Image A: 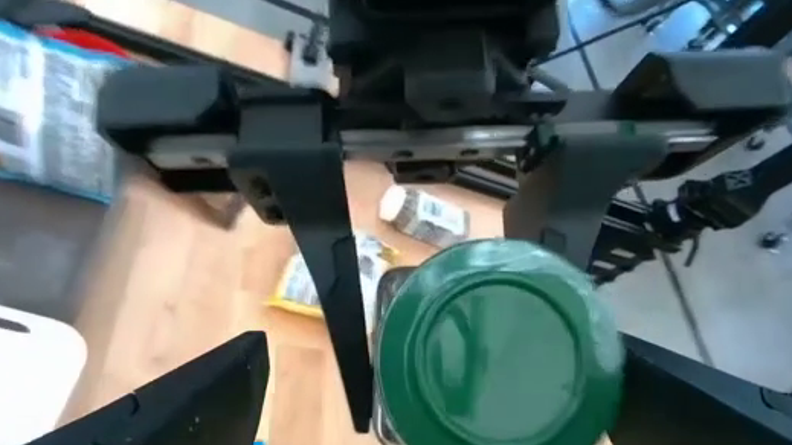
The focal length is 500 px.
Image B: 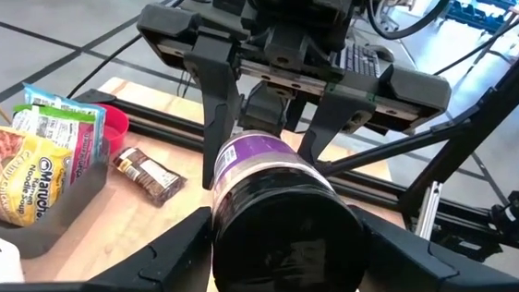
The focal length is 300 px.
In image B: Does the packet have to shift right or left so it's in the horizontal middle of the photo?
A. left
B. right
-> B.
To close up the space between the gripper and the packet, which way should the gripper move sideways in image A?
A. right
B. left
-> B.
